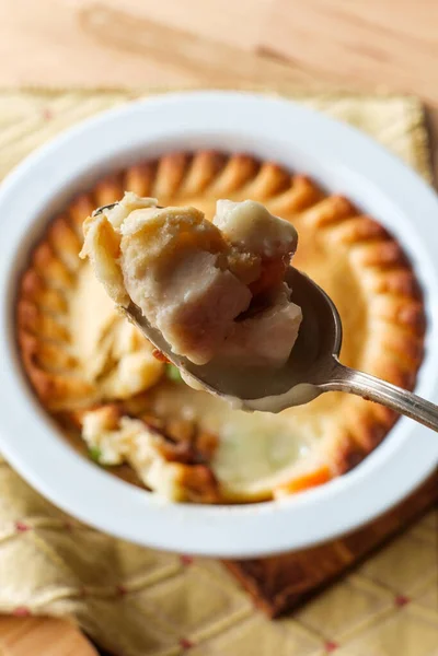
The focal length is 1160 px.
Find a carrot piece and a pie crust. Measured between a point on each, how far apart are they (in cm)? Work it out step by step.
Carrot piece: at (304, 481), depth ≈ 38.6 cm
Pie crust: at (128, 364), depth ≈ 39.9 cm
Gap across the image ≈ 7.1 cm
Depth gap = 39.9 − 38.6 = 1.3 cm
Distance = √(gap across the image² + depth gap²) = √(7.1² + 1.3²) = 7.2 cm
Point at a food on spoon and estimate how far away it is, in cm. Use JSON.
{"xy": [202, 276], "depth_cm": 29.3}
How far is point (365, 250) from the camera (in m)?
0.416
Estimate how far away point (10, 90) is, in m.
0.444
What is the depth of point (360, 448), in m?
0.392
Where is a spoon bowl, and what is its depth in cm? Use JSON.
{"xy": [266, 378], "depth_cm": 31.3}
